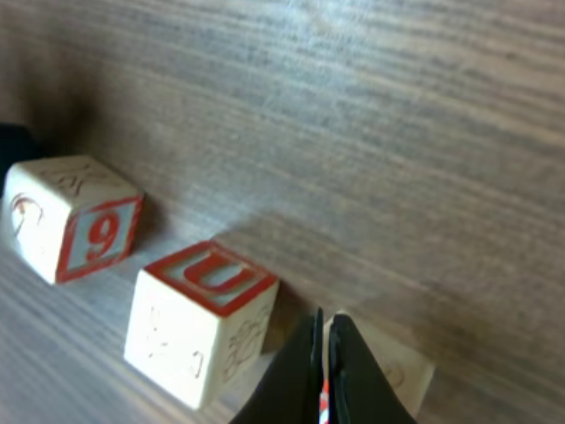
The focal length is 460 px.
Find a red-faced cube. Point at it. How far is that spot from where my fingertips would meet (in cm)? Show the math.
Where the fingertips would meet: at (323, 336), depth: about 9.5 cm
Red-faced cube: at (69, 202), depth: about 13.7 cm
Forward = object depth - fingertip depth = 13.7 - 9.5 = 4.2 cm
Right of the fingertips: about -7.6 cm
Down from the fingertips: about -2.5 cm
Distance = sqrt(forward^2 + right^2 + down^2) = sqrt(4.2^2 + (-7.6)^2 + (-2.5)^2) = 9.0 cm
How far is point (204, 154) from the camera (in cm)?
14.7
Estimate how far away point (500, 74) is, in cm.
10.6
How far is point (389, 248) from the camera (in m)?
0.124
